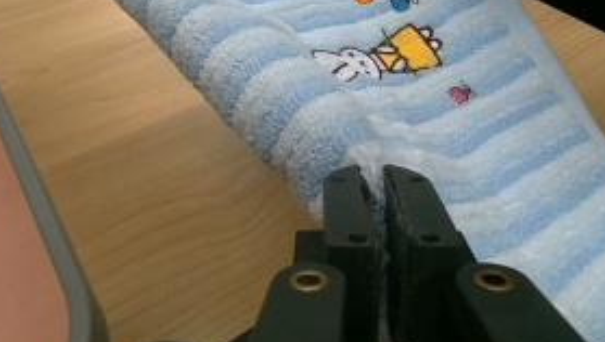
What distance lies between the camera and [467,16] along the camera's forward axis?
0.665 feet

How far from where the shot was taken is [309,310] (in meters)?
0.063

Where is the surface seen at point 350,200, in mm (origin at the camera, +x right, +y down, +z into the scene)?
(9, 6, 92)

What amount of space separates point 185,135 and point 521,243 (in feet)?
0.626

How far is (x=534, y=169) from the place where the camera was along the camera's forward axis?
0.177 meters

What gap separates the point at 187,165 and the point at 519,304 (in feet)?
0.718

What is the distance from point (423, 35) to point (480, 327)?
0.162 m

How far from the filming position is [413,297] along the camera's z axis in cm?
7.9

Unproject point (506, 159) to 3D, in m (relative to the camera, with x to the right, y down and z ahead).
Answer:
(0.079, -0.005, 0.178)

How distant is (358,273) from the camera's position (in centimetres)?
7.8

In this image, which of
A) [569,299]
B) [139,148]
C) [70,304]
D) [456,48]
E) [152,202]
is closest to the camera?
[70,304]

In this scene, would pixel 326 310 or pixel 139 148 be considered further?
pixel 139 148

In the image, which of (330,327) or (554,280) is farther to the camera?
(554,280)

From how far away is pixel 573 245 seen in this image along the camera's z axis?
0.165 m

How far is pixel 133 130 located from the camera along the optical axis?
278 millimetres

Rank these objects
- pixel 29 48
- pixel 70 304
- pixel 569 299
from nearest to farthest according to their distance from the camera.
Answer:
pixel 70 304
pixel 569 299
pixel 29 48

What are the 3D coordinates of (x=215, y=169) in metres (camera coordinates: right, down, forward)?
(-0.047, 0.000, 0.259)

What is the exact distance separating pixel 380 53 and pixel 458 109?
0.039 m

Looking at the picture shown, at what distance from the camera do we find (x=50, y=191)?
0.245 metres

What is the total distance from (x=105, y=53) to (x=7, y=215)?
0.144m

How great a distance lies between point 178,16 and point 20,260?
0.440 ft

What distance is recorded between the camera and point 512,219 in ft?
0.549

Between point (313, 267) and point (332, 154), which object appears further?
point (332, 154)
